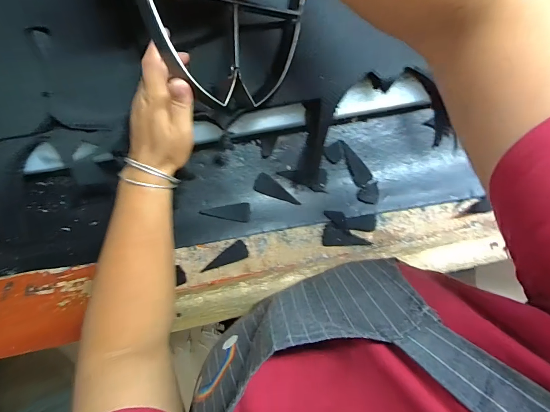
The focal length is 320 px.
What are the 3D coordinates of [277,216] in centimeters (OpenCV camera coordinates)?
(0.2, 1.5, 44.3)

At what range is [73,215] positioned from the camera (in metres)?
0.425

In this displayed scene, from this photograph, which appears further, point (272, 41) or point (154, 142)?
point (272, 41)

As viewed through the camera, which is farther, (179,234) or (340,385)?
(179,234)

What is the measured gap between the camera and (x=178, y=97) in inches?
12.11

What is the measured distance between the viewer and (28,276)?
1.303ft

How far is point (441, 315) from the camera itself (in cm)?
21.1

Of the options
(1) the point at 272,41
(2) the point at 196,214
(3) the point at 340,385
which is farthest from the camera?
(2) the point at 196,214

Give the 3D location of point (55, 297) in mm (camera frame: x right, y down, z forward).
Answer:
(-304, 126, 407)

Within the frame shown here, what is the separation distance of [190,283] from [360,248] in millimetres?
242

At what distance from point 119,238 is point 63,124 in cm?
16.4

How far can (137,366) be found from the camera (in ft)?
0.944

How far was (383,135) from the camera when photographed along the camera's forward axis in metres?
0.475

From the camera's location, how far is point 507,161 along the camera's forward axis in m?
0.190

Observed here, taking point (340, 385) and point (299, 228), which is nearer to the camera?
point (340, 385)

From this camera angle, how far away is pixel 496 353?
0.580 ft

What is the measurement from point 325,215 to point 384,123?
0.160 meters

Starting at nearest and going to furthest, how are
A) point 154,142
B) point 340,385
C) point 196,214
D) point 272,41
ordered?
point 340,385 < point 154,142 < point 272,41 < point 196,214

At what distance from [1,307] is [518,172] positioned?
570 mm

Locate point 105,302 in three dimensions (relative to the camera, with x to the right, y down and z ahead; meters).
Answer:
(-0.171, 0.097, 0.301)

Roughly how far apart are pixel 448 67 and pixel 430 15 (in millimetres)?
36

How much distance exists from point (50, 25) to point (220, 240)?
338 millimetres

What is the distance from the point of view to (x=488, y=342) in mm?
182
